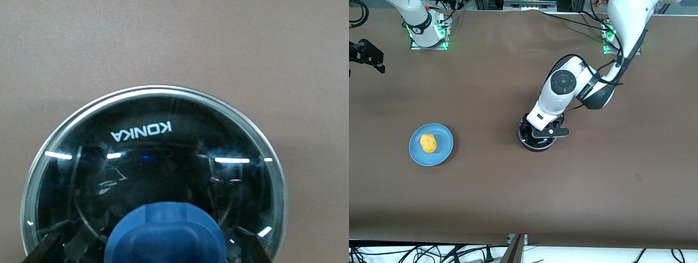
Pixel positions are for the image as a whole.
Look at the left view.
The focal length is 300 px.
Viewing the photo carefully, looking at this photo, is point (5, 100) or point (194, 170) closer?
point (194, 170)

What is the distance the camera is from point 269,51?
10.87 inches

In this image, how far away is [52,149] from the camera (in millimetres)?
183

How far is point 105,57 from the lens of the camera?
0.263m

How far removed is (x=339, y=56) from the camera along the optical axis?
0.283 m

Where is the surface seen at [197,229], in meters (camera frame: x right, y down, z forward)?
(0.012, 0.050, 0.157)

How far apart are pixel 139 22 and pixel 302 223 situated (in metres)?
0.249

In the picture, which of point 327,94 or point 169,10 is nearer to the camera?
point 169,10

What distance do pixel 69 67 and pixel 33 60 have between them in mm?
31

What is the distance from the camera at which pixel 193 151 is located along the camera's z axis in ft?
0.610

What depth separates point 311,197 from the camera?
0.301 m

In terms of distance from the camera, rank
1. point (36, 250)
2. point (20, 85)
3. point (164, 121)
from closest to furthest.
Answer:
point (36, 250) < point (164, 121) < point (20, 85)

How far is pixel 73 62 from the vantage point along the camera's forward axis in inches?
10.28

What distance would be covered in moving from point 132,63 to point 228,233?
0.161 metres

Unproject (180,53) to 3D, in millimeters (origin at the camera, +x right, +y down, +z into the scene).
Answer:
(6, -69, 269)

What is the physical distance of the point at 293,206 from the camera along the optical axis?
30.1cm

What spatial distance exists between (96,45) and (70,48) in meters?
0.022
